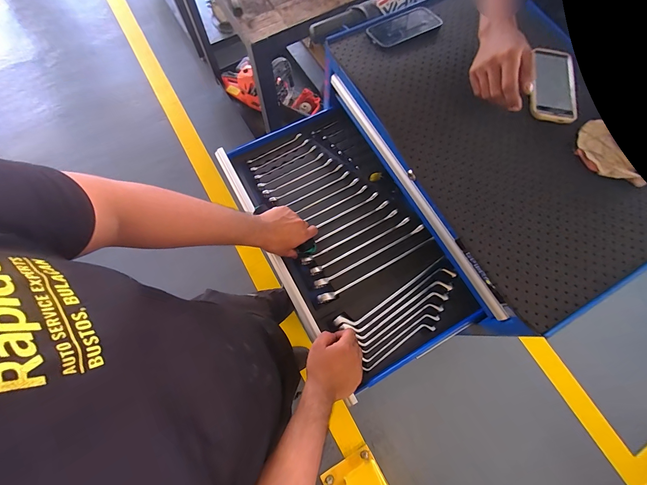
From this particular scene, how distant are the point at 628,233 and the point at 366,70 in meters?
0.550

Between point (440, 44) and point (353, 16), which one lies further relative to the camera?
point (353, 16)

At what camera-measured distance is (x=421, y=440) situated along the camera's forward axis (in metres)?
1.413

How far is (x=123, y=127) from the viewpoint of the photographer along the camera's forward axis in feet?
5.720

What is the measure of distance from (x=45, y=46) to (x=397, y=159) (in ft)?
8.261

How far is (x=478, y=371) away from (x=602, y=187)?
135.4 cm

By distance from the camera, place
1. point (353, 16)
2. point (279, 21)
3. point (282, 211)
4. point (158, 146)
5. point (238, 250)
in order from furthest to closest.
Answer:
1. point (158, 146)
2. point (238, 250)
3. point (279, 21)
4. point (353, 16)
5. point (282, 211)

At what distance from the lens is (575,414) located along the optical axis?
4.233 feet

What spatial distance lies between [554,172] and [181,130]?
1825mm

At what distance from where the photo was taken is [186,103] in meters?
1.812

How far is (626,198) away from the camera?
52.8 centimetres

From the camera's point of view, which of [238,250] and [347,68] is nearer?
[347,68]

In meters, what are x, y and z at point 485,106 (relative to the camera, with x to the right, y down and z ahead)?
(0.313, -0.262, 0.572)

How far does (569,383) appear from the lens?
1.336 m

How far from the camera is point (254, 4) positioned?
862mm

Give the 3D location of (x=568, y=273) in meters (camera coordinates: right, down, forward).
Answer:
(0.402, 0.051, 0.486)

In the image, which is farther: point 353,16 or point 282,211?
point 353,16

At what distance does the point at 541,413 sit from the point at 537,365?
0.675ft

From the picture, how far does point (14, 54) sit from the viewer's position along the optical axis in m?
1.839

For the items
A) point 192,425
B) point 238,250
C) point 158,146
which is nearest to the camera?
point 192,425

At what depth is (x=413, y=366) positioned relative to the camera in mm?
1710

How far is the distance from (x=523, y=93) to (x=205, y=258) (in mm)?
1305

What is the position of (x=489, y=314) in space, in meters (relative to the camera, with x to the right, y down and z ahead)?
(0.334, 0.144, 0.594)
